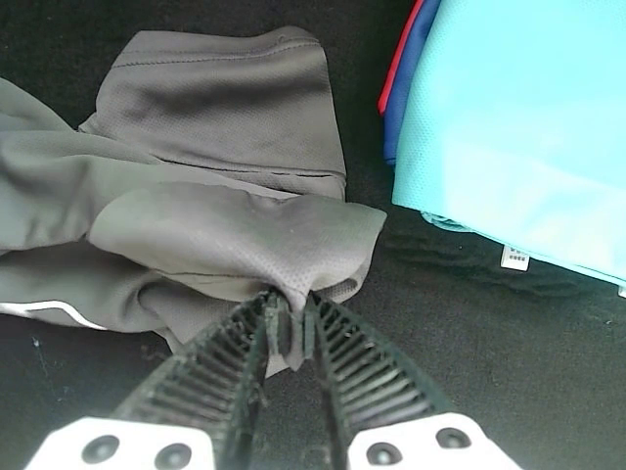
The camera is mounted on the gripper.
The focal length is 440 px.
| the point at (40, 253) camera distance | 8 in |
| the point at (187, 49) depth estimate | 9 in |
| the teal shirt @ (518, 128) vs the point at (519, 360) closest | the teal shirt @ (518, 128) |
